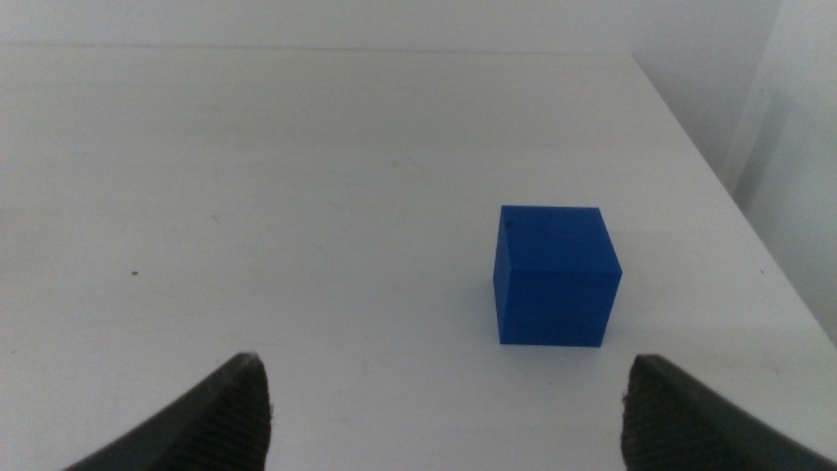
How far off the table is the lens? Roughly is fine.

24 cm.

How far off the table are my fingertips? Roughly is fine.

14 cm.

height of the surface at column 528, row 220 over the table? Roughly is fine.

6 cm.

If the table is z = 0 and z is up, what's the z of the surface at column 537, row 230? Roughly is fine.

6 cm.

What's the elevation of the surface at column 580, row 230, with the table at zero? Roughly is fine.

6 cm.

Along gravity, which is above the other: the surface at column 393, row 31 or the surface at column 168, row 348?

The surface at column 393, row 31.

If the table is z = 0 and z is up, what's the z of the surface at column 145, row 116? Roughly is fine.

0 cm.

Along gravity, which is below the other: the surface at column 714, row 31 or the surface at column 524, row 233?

The surface at column 714, row 31.

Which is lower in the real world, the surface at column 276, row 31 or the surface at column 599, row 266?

The surface at column 276, row 31.

